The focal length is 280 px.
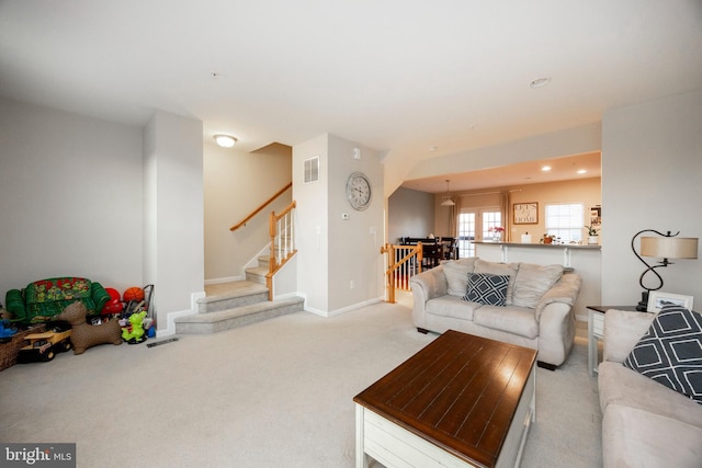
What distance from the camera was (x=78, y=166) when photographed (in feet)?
11.4

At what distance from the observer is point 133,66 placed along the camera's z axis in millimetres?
2428

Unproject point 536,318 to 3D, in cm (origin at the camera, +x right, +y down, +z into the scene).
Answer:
(180, 82, 271)

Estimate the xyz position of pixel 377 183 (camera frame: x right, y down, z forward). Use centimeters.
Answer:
(48, -91, 504)

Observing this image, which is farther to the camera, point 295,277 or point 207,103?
point 295,277

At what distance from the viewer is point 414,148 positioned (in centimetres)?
484

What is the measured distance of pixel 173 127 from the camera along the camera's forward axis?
3434mm

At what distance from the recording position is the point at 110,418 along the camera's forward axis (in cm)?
190

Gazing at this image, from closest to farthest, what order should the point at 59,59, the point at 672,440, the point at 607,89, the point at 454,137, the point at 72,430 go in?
the point at 672,440 → the point at 72,430 → the point at 59,59 → the point at 607,89 → the point at 454,137

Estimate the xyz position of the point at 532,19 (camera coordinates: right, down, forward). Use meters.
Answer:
(1.22, -1.44, 1.88)

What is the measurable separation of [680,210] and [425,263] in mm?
5549

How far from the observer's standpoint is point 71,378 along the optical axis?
240cm

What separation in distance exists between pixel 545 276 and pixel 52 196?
581 cm

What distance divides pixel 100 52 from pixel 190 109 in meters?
1.04

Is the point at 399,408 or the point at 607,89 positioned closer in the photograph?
the point at 399,408

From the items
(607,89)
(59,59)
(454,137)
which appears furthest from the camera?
(454,137)

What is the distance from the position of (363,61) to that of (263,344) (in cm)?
300

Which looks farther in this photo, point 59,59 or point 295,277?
point 295,277

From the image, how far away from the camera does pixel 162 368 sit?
2.58 meters

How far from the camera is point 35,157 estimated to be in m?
3.24

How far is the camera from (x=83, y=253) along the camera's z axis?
3500 mm

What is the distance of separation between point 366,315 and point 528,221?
659 centimetres

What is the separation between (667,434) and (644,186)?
10.2 feet
